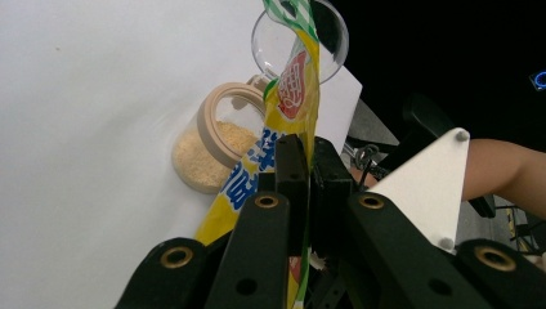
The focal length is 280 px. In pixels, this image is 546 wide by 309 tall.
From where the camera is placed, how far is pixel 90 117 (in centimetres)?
25.7

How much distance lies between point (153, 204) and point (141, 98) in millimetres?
112

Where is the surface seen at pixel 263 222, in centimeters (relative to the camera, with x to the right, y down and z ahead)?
(-0.2, 1.6, 6.7)

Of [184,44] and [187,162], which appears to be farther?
[184,44]

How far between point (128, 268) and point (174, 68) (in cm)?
21.8

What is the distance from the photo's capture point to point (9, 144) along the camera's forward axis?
218 millimetres

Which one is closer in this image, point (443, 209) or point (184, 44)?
point (443, 209)

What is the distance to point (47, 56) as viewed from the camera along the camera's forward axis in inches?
10.05

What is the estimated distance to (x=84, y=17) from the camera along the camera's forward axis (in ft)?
0.945

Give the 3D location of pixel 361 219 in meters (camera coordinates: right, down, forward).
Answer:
(0.021, 0.016, 0.067)

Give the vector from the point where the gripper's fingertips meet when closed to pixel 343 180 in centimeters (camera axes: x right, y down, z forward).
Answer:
(1.0, 0.5, -3.3)

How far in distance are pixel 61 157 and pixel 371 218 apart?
0.262 m

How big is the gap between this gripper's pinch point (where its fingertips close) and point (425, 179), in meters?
0.071

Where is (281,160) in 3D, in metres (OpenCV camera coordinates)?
(0.003, 0.002, 0.094)

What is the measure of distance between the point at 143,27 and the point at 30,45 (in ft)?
0.365

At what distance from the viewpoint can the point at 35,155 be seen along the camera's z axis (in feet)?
0.736

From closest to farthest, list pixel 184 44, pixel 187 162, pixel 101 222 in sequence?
pixel 101 222
pixel 187 162
pixel 184 44

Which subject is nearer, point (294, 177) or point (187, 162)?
point (294, 177)

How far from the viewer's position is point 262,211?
0.232 feet

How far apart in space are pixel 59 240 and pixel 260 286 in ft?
0.773

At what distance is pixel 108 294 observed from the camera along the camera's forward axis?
218 millimetres

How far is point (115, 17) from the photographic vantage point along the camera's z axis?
0.308 meters

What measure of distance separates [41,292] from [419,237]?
10.00 inches

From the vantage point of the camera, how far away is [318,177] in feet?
0.273

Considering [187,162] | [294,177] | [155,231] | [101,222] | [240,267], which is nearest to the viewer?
[240,267]

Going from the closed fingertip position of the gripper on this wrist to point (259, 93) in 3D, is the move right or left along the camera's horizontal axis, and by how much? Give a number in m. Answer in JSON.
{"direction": "left", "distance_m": 0.022}

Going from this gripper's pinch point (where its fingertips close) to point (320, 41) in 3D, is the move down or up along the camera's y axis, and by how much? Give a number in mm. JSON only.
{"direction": "up", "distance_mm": 96}
